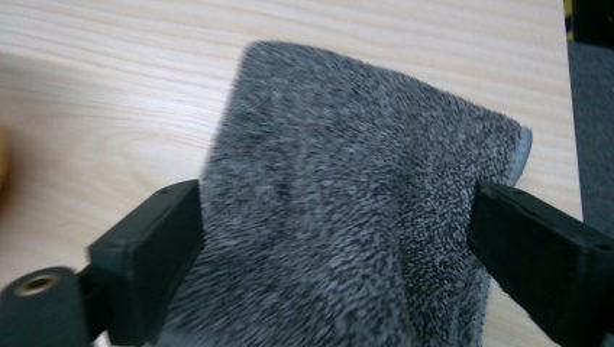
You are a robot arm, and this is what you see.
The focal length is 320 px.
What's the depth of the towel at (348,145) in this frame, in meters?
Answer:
Maybe 0.122 m.
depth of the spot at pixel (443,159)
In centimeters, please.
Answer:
Its depth is about 12.9 cm.
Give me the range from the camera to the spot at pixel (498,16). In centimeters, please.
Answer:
Looks like 19.2 cm.
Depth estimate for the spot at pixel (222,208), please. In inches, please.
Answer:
4.2 in or so.
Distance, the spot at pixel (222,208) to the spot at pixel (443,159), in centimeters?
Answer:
About 8.9 cm apart.
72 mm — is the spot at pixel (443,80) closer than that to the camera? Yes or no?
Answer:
no
